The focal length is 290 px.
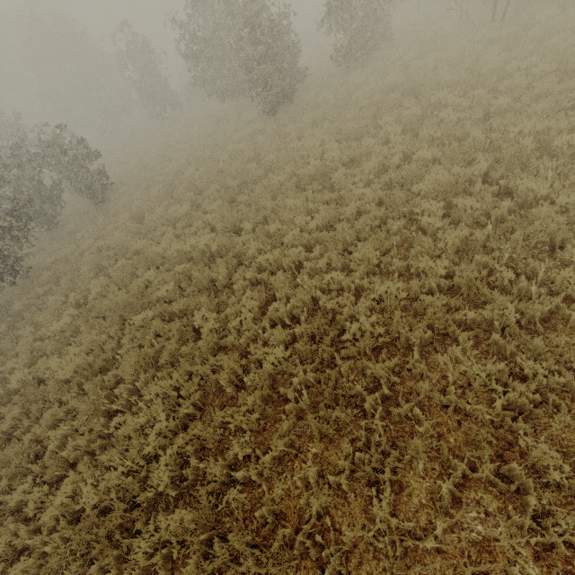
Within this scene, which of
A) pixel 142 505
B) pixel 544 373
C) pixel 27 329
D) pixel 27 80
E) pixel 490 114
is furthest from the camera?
pixel 27 80

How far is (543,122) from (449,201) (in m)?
2.96

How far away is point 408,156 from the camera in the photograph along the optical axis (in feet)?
28.3

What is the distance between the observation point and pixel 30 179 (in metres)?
14.1

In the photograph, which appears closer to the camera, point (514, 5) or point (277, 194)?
point (277, 194)

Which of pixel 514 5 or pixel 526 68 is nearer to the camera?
pixel 526 68

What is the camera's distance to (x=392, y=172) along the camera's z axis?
26.2 feet

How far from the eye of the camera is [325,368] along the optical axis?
4.97 metres

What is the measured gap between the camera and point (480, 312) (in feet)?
14.3

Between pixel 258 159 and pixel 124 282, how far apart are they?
7447 millimetres

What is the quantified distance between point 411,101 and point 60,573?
14803 millimetres

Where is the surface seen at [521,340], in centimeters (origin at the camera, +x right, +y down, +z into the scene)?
(316, 71, 388)

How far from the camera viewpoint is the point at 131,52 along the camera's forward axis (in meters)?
25.2

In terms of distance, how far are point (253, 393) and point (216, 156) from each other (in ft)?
43.6

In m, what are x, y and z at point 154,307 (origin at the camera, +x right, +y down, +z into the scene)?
(-3.25, 0.49, 7.00)

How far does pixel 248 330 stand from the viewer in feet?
20.5

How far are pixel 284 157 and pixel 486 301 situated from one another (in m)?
8.81

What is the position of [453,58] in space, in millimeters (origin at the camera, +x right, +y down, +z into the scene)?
(6901, -9519, 11969)

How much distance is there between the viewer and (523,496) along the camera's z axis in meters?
3.06

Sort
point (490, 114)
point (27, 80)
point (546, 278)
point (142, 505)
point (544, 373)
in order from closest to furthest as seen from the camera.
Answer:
point (544, 373)
point (142, 505)
point (546, 278)
point (490, 114)
point (27, 80)

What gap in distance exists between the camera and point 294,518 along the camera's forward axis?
371 cm

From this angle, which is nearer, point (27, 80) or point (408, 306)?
point (408, 306)
